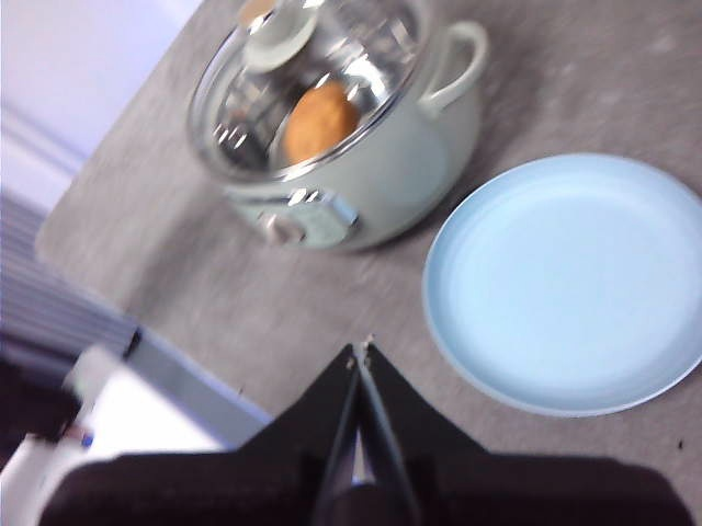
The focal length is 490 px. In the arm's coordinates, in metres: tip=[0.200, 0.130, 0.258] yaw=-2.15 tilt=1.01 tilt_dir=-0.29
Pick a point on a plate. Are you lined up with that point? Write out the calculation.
Plate: pixel (570, 285)
Spot straight below the gripper: (515, 491)
Gap right in the picture: about 0.064 m
Gap up in the picture: about 0.134 m
Picture right, in the arm's axes = (cos(yaw), sin(yaw)) = (cos(-2.15), sin(-2.15)) = (-0.547, -0.837)
Picture up, in the arm's axes = (-sin(yaw), cos(yaw)) = (0.837, -0.547)
Move = gap right * picture right + gap up * picture up = 0.064 * (-0.547, -0.837) + 0.134 * (0.837, -0.547) = (0.077, -0.127) m
Goal = tip + move = (0.200, 0.130) + (0.077, -0.127) = (0.277, 0.003) m
Distance to move = sqrt(0.077^2 + (-0.127)^2) = 0.149 m
Lined up (within 0.02 m)? 0.149 >= 0.02, so no
